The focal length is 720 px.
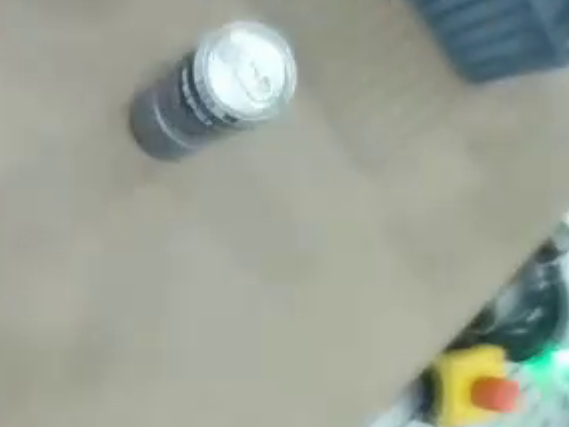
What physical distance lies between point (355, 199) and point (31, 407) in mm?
290

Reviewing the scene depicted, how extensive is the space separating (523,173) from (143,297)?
377 millimetres

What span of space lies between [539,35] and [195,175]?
11.17 inches

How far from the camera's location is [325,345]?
0.546 metres

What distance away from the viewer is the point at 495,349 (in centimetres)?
73.3

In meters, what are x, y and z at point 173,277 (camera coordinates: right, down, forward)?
(-0.077, 0.043, 0.495)

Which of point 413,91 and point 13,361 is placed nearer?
point 13,361

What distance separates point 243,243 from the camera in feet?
1.711

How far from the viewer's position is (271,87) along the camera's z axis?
390 mm

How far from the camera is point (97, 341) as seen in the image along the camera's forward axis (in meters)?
0.466

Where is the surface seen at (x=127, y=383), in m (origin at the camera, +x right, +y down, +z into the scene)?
(-0.107, 0.114, 0.472)

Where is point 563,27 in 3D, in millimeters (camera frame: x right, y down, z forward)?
(292, -203, 712)

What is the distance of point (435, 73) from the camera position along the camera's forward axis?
618 mm

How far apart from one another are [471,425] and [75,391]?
1.643 ft

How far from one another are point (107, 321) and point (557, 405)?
619 mm

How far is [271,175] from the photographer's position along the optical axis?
0.537 meters

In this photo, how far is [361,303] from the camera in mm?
564

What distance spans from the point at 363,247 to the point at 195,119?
21.0 centimetres

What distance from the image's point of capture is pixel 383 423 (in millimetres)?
729
